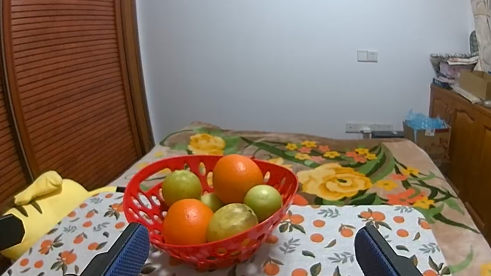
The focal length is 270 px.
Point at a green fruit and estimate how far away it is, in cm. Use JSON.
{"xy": [233, 218], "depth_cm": 29.7}
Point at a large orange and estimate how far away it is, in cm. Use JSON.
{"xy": [236, 173], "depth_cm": 39.0}
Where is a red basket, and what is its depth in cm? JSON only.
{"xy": [143, 207], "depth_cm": 37.3}
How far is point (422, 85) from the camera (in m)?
1.876
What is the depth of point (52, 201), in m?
0.665
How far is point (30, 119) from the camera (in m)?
0.728
